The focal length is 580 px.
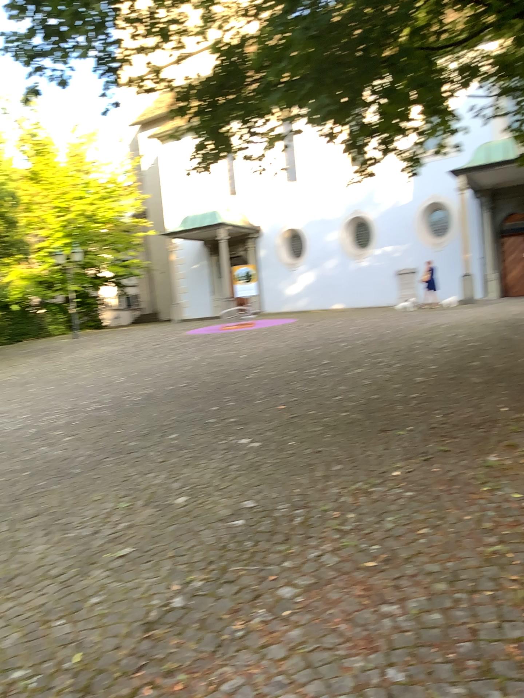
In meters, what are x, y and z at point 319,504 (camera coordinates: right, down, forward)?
(0.35, 0.98, 3.50)

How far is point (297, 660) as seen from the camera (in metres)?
2.08

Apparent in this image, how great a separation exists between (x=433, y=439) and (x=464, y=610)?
2481mm

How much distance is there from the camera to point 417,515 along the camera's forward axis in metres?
3.14

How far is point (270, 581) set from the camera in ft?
8.70

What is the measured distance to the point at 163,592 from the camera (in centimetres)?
268

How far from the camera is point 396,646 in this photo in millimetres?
2072

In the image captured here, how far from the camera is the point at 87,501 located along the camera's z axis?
13.5ft

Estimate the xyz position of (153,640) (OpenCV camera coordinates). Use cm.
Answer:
(-43, 119, 230)

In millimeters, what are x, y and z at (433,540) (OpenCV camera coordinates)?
(843, 968, 2824)

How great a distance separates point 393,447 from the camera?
4.53 metres

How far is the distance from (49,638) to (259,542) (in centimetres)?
110

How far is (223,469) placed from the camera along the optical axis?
448 cm

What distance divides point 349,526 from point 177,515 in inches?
44.0

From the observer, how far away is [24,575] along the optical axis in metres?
3.09

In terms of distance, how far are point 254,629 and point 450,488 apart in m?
1.68
